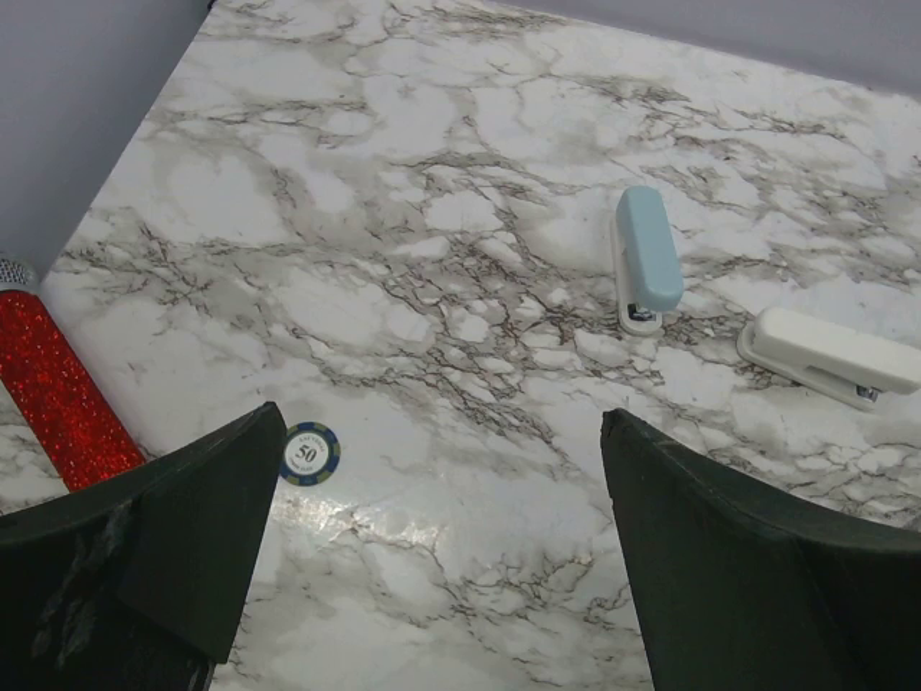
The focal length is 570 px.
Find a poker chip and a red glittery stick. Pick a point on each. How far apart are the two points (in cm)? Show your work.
Poker chip: at (308, 452), depth ~ 34.8 cm
Red glittery stick: at (58, 411), depth ~ 31.4 cm
Difference across the image ~ 13.6 cm
Depth difference = 34.8 - 31.4 = 3.4 cm
Straight-line distance = sqrt(difference across the image**2 + depth difference**2) = sqrt(13.6**2 + 3.4**2) = 14.0 cm
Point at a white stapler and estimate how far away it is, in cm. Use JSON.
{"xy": [833, 356], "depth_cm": 35.6}
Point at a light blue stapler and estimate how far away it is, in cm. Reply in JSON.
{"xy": [646, 256], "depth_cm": 37.3}
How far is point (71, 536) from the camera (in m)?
0.07
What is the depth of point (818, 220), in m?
0.46
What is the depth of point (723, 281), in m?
0.42
